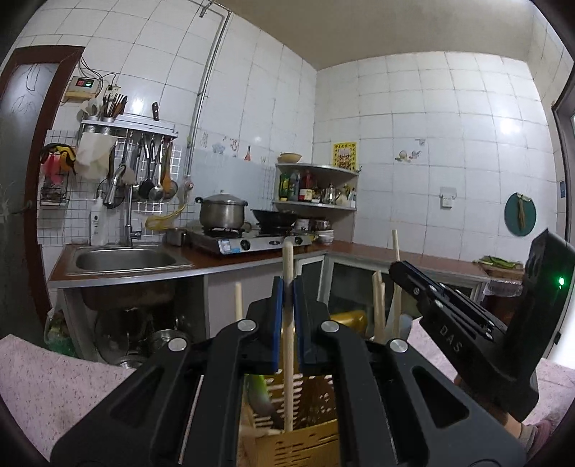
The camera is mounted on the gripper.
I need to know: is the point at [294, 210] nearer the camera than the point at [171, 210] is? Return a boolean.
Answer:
false
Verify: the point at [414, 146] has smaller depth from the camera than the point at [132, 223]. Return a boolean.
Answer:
false
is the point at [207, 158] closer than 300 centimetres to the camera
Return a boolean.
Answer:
true
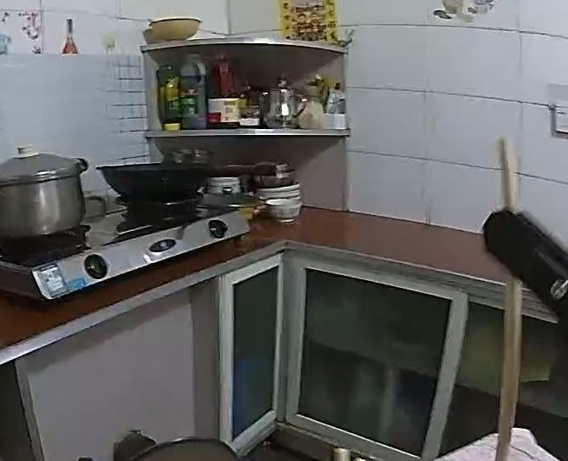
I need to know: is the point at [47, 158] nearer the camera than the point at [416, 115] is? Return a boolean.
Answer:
true
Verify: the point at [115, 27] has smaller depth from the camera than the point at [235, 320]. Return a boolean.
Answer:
false
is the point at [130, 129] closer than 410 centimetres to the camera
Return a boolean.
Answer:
true
